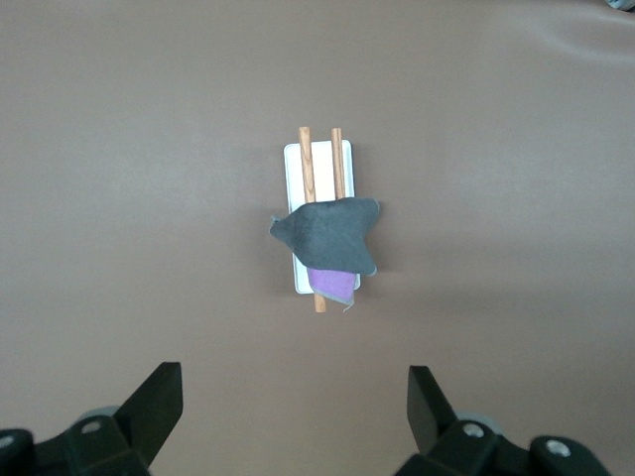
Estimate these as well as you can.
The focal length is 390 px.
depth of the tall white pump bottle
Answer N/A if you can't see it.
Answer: N/A
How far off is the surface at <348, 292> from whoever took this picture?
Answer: ~524 mm
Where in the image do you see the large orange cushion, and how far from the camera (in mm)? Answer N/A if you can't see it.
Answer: N/A
